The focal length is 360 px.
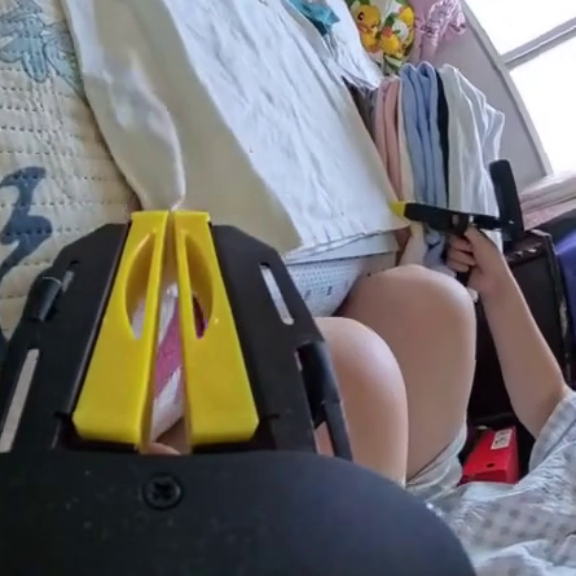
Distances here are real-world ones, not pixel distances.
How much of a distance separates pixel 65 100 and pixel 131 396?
167 millimetres

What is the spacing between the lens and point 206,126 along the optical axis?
0.21m

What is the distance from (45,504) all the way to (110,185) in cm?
15.7

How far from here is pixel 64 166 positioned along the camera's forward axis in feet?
0.46

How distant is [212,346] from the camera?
7.9 cm

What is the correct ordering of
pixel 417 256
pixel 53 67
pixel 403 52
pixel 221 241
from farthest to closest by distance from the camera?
1. pixel 403 52
2. pixel 417 256
3. pixel 53 67
4. pixel 221 241

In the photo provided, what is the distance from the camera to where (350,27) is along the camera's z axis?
2.563 feet

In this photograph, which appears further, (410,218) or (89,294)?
(410,218)

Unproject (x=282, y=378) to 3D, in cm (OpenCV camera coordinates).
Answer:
(0.0, 1.9, 7.7)

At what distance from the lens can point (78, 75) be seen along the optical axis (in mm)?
154

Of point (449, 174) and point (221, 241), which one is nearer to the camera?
point (221, 241)

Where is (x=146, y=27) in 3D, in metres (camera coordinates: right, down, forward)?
(-0.088, -0.178, 0.191)

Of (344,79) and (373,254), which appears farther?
(344,79)

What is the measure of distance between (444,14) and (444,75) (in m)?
1.13

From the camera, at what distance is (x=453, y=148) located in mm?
604

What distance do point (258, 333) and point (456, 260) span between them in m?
0.56

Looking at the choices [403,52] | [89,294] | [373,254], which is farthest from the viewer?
[403,52]

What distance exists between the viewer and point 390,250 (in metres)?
0.52

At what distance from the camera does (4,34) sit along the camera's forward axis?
0.12m

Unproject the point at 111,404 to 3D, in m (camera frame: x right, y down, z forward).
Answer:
(-0.032, 0.024, 0.064)

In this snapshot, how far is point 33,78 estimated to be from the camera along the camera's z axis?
0.13m

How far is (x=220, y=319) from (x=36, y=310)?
4.4 centimetres

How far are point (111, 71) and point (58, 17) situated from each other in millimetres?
56
